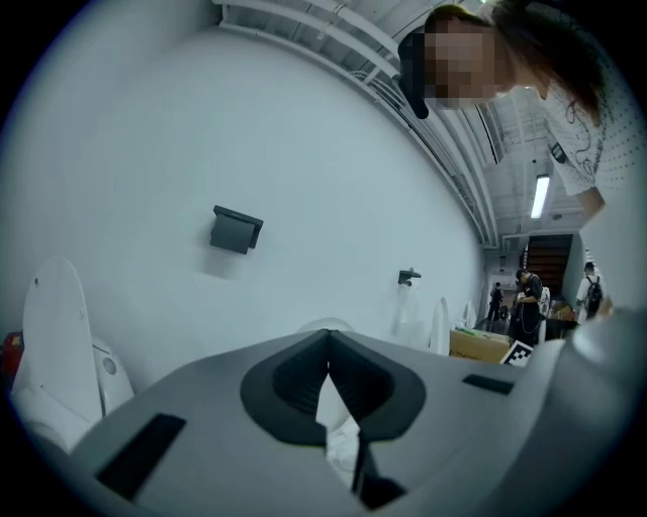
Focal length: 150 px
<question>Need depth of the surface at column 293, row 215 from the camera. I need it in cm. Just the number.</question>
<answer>67.0</answer>
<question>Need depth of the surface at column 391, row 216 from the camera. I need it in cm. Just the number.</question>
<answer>101.0</answer>
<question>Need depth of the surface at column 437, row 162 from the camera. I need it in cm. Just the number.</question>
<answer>138.7</answer>
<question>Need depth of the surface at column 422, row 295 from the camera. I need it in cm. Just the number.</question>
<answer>122.7</answer>
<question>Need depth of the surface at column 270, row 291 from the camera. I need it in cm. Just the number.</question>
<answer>61.2</answer>
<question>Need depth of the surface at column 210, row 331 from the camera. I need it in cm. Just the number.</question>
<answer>48.6</answer>
